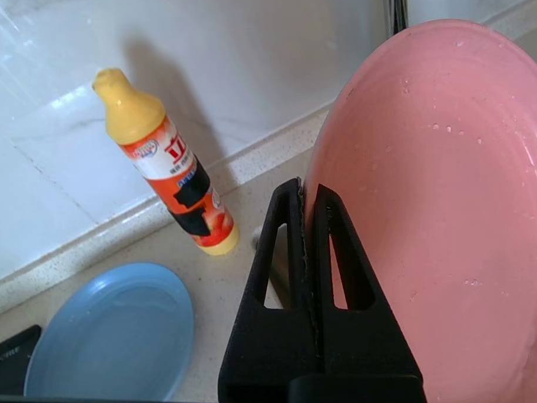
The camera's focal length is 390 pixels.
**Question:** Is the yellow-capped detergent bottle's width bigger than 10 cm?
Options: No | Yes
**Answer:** No

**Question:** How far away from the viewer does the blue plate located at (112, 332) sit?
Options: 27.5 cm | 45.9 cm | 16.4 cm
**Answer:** 45.9 cm

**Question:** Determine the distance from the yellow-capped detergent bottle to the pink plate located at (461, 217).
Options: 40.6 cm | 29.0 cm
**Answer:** 29.0 cm

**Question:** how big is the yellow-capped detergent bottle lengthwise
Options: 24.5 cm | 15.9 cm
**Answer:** 24.5 cm

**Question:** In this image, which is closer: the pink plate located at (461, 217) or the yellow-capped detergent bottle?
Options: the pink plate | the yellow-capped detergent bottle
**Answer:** the pink plate

